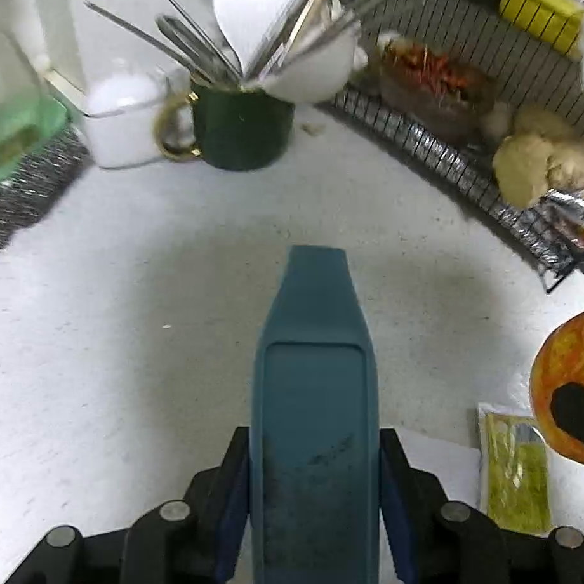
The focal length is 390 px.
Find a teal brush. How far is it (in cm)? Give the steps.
Position in the image: (315, 418)
Edges: (249, 439), (379, 439)
Apparent size = 379 − 249 = 130 px
Real size ≈ 3.5 cm
Distance from the camera = focal length × real size ÷ apparent size = 390 × 3.5 ÷ 130 = 10.5 cm
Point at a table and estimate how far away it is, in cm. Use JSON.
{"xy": [53, 355], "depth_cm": 21.4}
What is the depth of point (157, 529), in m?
0.069
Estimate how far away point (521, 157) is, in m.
0.248
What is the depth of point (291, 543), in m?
0.089
